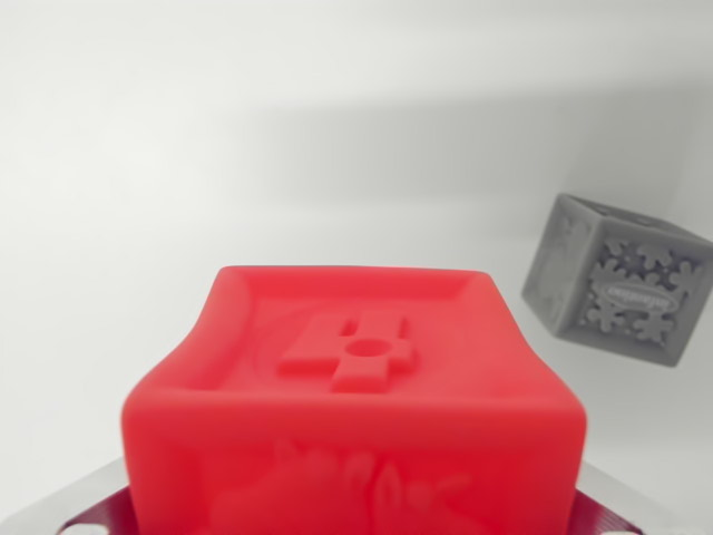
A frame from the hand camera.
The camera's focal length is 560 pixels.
Depth-wise, the grey cube at (618, 279) or the spot at pixel (167, 347): which comes first?
1) the spot at pixel (167, 347)
2) the grey cube at (618, 279)
=> 2
Where along the depth axis is the spot at pixel (69, 455), counting from the camera?
1) 0.322 metres
2) 0.603 metres
=> 1
From the camera, how far is the spot at pixel (16, 35)?
1) 0.122 metres
2) 0.258 metres
3) 0.177 metres
4) 0.376 metres
=> 2
How far off is the spot at pixel (20, 18) from whoever took this picture?
1) 0.256 metres
2) 0.145 metres
=> 1
